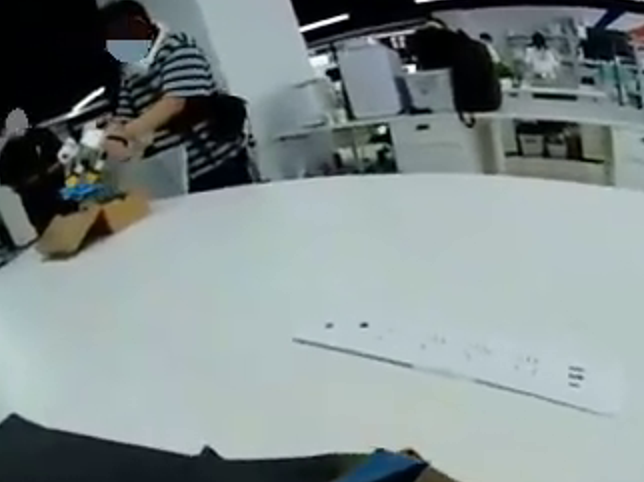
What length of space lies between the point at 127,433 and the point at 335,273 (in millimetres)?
319

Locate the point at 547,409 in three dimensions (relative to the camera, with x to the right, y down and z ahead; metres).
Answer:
(0.173, 0.109, 0.267)

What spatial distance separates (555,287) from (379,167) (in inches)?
102.92

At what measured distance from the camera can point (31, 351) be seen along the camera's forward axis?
0.54 metres

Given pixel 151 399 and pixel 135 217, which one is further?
pixel 135 217

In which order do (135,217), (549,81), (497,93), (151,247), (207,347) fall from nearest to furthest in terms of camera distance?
(207,347) < (151,247) < (135,217) < (497,93) < (549,81)

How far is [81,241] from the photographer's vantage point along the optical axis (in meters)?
1.12

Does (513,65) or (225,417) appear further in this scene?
(513,65)

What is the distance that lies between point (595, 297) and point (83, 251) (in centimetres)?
120.8

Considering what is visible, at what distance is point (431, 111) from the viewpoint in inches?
85.39

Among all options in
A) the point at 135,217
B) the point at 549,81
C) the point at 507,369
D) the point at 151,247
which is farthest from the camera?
the point at 549,81

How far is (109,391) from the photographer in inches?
15.48

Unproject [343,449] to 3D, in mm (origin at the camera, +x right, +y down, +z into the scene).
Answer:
(18, 143, 270)

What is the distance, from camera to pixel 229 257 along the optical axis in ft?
2.27

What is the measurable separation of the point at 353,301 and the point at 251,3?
3.01 m

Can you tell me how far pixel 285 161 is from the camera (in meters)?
2.87

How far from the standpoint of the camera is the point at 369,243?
0.62 meters

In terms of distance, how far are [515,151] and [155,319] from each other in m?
4.58

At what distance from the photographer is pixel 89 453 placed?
28.5cm

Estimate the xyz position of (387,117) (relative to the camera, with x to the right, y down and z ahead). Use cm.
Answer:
(37.3, -69.9, 227.9)

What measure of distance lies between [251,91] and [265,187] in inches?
71.41

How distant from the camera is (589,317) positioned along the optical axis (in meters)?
0.36

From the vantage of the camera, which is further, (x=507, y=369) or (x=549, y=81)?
(x=549, y=81)
